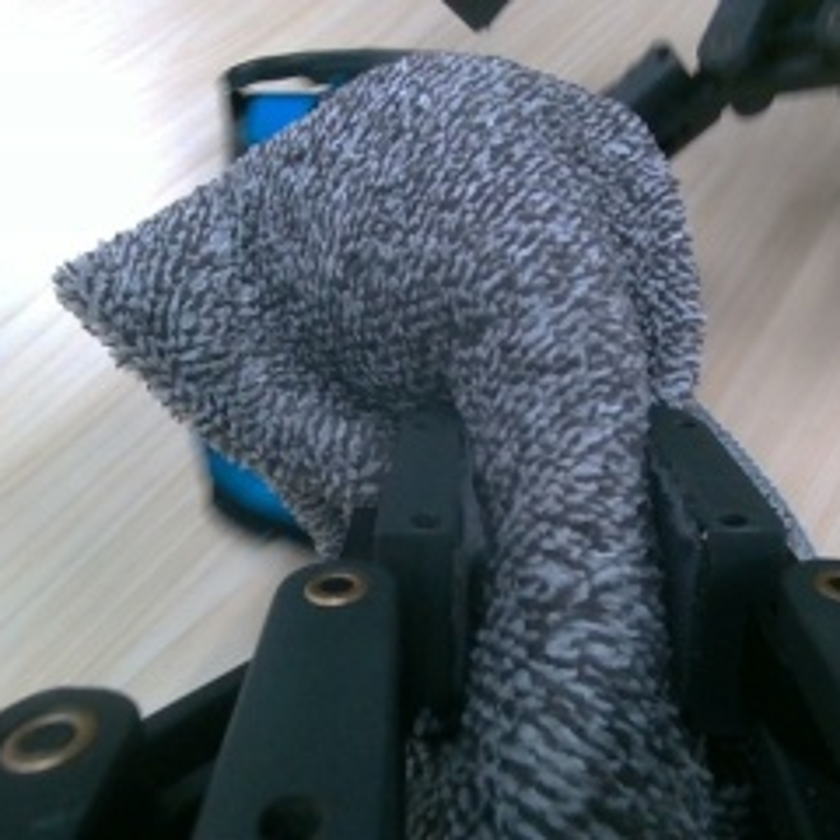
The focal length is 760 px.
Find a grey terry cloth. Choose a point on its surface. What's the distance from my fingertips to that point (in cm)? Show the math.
Where the fingertips would meet: pixel (541, 470), depth ≈ 11.4 cm
Grey terry cloth: pixel (432, 253), depth ≈ 9.3 cm
Ahead = object depth - fingertip depth = 9.3 - 11.4 = -2.1 cm
Right of the fingertips ≈ -1.5 cm
Down from the fingertips ≈ -2.8 cm
Straight-line distance = √(ahead² + right² + down²) = √((-2.1)² + (-1.5)² + (-2.8)²) = 3.8 cm
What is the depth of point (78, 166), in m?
0.251
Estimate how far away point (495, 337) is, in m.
0.091
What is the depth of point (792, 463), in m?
0.199
